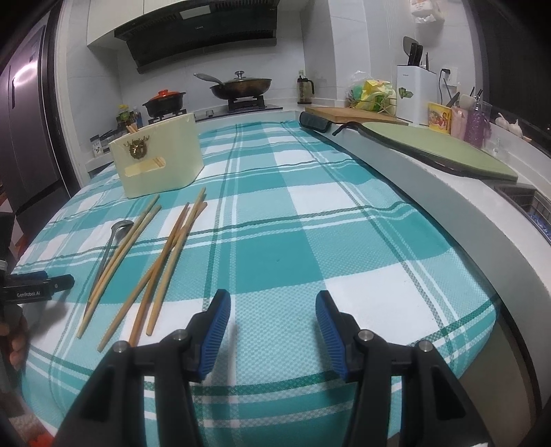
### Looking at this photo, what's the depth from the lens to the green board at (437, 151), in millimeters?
about 217 millimeters

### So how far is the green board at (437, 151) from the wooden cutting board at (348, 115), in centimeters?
about 27.0 centimeters

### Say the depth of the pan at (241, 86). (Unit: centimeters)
about 79.1 centimeters

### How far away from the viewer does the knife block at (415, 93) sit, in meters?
about 0.506 meters

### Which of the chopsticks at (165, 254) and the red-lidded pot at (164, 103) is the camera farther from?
the red-lidded pot

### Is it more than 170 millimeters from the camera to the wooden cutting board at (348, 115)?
yes

